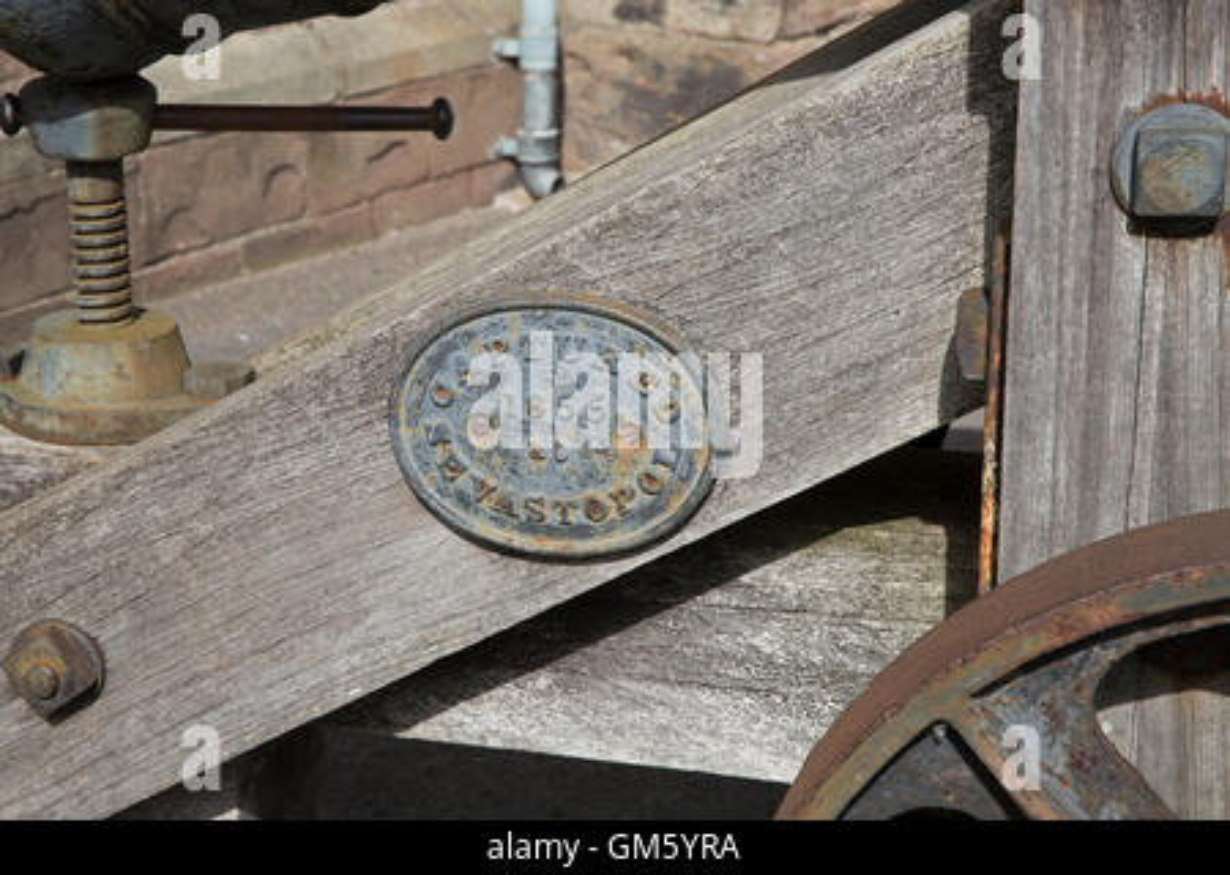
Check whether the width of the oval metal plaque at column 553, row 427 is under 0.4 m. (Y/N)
Y
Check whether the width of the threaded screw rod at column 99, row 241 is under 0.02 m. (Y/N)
N
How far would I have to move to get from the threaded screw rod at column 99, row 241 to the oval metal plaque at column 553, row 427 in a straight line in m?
0.40 m
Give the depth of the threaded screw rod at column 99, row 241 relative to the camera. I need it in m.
1.81 m
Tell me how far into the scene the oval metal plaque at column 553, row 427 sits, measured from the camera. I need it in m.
1.59 m
